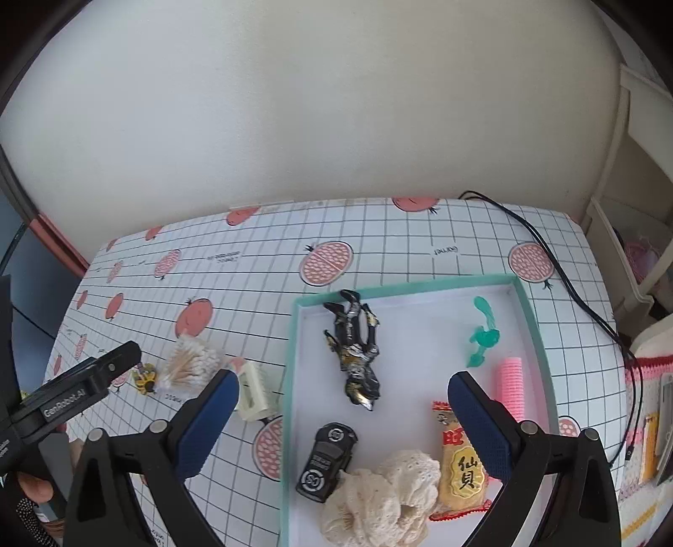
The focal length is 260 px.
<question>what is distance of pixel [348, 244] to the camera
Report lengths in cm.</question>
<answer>Around 32.6 centimeters</answer>
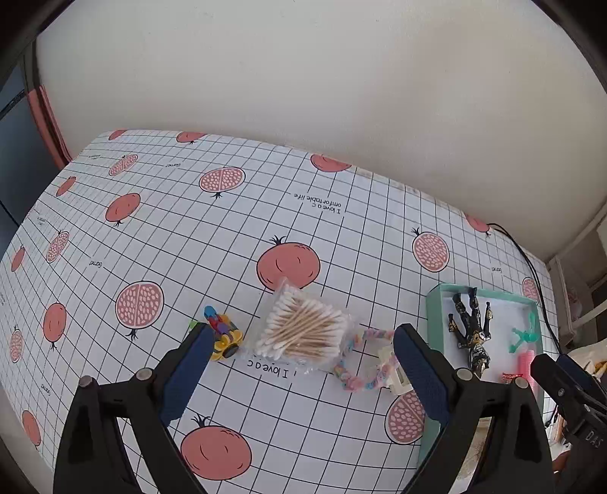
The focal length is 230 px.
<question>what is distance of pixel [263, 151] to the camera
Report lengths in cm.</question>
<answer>Around 37.0 centimeters</answer>
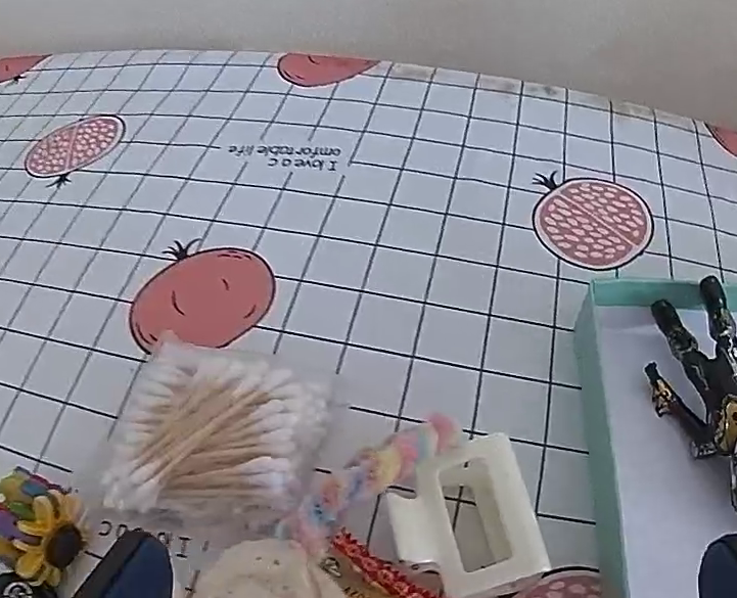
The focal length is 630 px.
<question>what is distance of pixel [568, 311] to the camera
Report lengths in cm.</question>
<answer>Around 27.7 centimeters</answer>
